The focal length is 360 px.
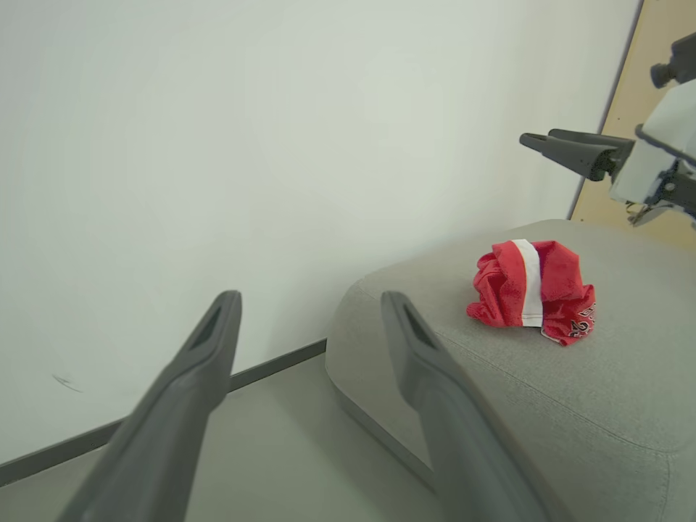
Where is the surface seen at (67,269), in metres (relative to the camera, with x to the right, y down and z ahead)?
(-0.465, 0.013, 0.537)

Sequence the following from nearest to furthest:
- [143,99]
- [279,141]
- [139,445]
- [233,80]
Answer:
[139,445] < [143,99] < [233,80] < [279,141]

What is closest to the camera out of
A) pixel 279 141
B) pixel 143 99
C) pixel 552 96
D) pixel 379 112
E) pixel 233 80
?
pixel 143 99

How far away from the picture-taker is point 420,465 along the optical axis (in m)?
0.628

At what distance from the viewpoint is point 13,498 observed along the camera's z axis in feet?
1.748

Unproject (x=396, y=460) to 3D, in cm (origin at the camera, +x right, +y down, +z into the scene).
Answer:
(10.5, 42.7, 73.6)

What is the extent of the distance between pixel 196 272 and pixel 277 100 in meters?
0.376

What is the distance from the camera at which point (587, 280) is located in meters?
0.752

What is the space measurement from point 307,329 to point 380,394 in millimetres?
363

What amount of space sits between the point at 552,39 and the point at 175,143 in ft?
4.100

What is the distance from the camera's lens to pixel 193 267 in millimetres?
681

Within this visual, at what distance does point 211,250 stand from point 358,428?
0.523m

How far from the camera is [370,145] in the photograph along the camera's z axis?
0.864m

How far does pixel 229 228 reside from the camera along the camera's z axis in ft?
2.314

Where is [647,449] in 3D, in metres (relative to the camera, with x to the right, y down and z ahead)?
(0.346, 0.217, 0.403)

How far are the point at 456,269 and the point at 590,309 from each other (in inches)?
10.00

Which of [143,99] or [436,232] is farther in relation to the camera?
[436,232]

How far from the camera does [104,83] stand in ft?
1.642

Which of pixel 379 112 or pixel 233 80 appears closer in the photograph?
pixel 233 80

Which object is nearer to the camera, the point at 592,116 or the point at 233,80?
the point at 233,80

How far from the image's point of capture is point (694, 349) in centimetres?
56.8

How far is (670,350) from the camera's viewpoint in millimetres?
547

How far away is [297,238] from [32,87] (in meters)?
0.530
